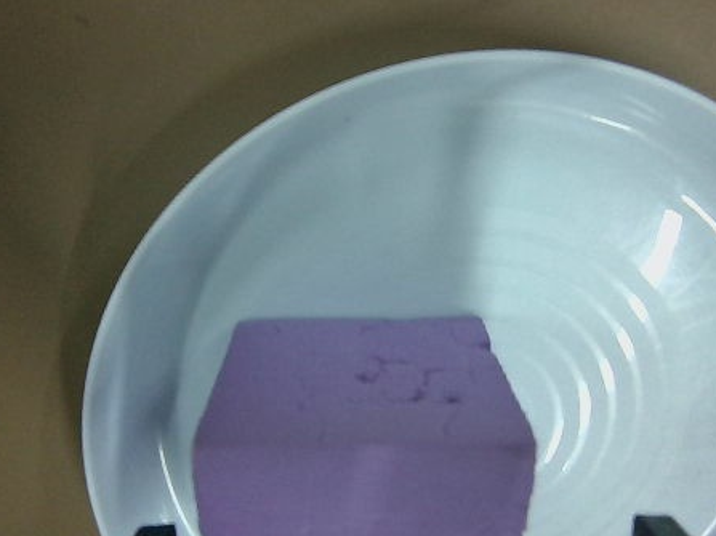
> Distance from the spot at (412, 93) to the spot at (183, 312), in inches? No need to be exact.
About 3 in, straight-line.
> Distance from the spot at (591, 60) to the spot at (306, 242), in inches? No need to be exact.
About 3 in, straight-line.
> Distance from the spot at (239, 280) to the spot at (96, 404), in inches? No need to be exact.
About 2 in, straight-line.
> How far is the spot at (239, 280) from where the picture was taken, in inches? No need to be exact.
Somewhere near 7 in.
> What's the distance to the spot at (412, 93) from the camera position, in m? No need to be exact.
0.16 m or so.
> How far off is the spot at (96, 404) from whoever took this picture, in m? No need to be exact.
Approximately 0.17 m.
